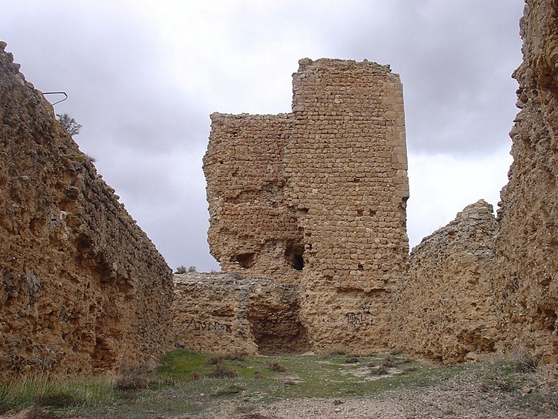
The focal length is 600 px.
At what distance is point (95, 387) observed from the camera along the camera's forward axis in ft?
21.6

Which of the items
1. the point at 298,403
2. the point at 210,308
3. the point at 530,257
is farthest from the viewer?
the point at 210,308

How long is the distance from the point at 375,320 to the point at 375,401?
8.25 metres

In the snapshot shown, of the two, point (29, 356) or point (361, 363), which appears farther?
point (361, 363)

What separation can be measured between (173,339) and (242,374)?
3869 millimetres

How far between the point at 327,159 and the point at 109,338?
8.57m

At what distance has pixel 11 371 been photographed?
5544 mm

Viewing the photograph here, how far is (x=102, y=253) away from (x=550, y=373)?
5627 millimetres

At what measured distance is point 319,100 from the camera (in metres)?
15.9

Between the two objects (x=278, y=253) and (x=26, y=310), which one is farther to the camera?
(x=278, y=253)

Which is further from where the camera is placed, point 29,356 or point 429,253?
point 429,253

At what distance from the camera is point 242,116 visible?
17.7 meters

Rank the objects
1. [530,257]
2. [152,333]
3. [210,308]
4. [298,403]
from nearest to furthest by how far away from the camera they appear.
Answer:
[530,257] < [298,403] < [152,333] < [210,308]

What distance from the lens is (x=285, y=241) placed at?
16.7 m

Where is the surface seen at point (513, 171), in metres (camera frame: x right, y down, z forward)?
(2.47, -0.40, 6.28)

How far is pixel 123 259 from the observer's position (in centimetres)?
920

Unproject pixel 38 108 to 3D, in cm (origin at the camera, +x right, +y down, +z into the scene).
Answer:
(-258, -109, 646)

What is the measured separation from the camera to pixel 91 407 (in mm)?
5823

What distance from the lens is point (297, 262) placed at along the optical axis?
17.3m

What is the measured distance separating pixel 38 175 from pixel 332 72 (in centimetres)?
1108

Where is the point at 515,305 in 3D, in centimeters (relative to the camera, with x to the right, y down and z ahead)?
(238, 96, 599)

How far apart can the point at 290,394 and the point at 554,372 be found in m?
3.32

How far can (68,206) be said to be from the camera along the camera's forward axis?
716 cm
